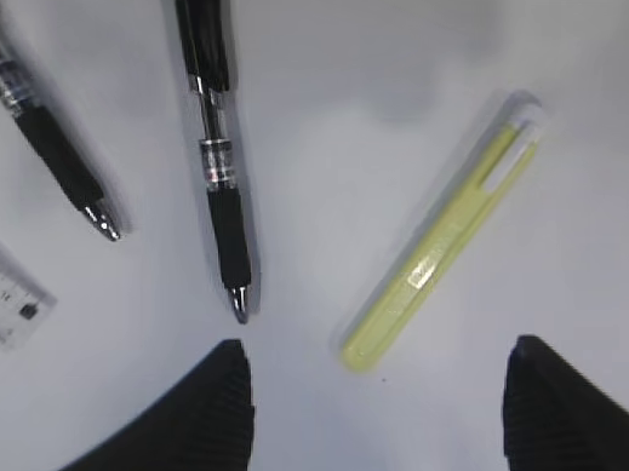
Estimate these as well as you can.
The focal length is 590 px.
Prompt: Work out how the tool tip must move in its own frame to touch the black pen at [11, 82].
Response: Go 13 cm to the left, 3 cm up and 12 cm forward.

